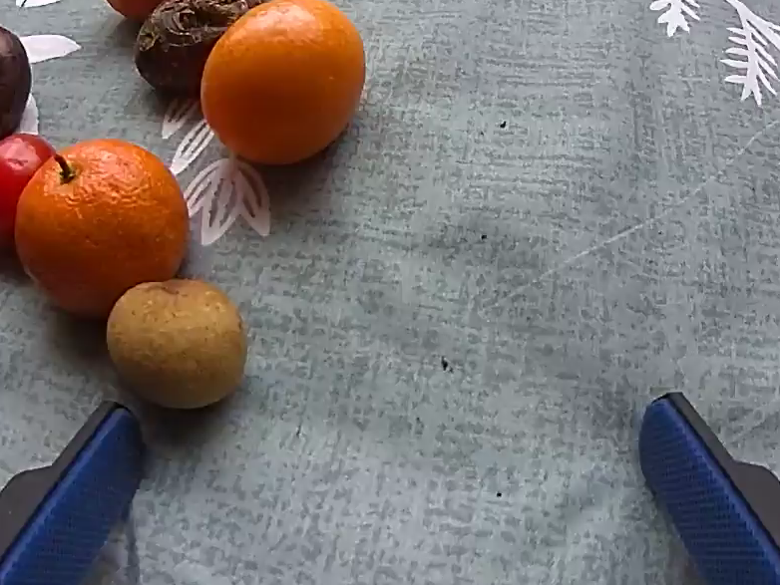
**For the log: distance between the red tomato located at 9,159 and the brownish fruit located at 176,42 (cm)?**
5.6 cm

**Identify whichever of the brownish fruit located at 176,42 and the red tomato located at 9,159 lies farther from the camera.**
the brownish fruit

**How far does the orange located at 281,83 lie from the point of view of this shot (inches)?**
5.2 in

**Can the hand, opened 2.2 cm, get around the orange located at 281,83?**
nope

